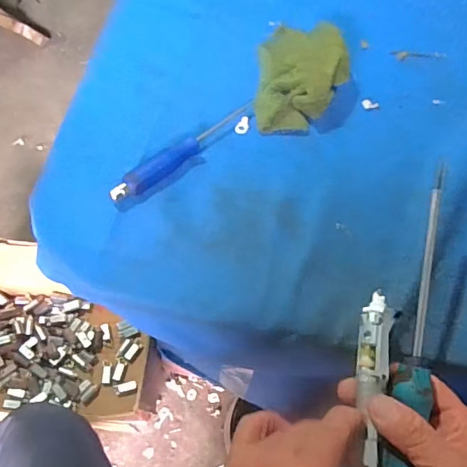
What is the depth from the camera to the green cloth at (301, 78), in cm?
47.1
